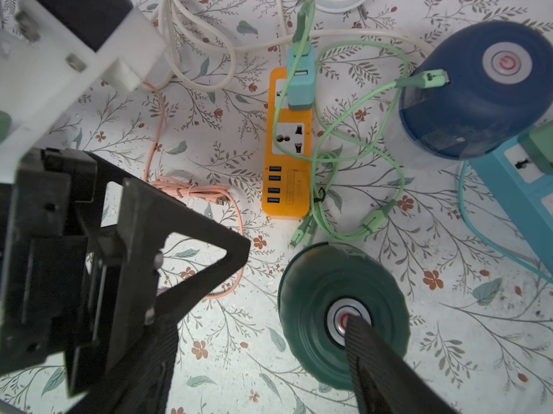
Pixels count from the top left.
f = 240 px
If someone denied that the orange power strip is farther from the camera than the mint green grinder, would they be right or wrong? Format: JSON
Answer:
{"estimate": "wrong"}
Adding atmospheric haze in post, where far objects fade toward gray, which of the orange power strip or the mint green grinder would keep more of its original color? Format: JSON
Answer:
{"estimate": "the mint green grinder"}
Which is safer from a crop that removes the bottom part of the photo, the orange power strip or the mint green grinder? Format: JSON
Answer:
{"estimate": "the orange power strip"}
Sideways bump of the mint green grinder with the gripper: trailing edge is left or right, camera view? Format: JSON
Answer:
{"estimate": "left"}
